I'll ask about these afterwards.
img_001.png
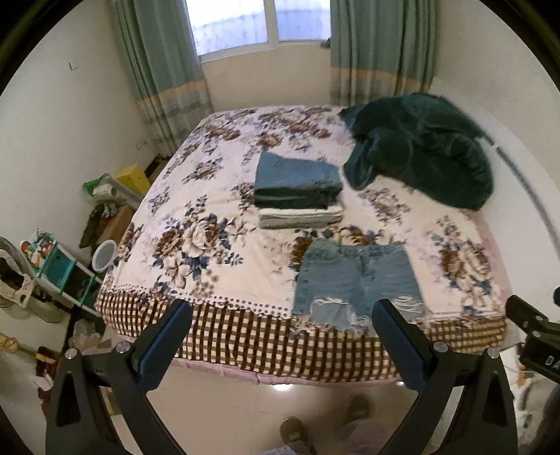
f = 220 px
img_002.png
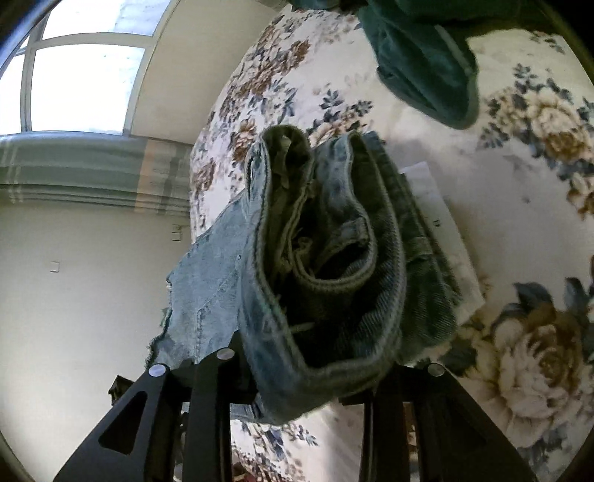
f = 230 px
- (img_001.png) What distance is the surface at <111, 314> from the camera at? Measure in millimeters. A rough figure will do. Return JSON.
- {"value_mm": 631}
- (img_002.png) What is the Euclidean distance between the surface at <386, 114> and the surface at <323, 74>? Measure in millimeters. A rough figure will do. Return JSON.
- {"value_mm": 170}
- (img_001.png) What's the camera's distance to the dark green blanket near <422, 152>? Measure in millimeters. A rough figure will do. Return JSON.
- {"value_mm": 816}
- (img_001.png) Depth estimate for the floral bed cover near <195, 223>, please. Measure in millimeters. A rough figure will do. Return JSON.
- {"value_mm": 873}
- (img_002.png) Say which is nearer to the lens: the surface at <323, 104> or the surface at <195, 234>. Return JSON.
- {"value": "surface at <323, 104>"}
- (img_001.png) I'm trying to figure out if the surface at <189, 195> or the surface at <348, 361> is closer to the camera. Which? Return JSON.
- {"value": "surface at <348, 361>"}
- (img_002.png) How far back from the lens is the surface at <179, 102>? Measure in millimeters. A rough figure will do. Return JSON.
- {"value_mm": 1000}
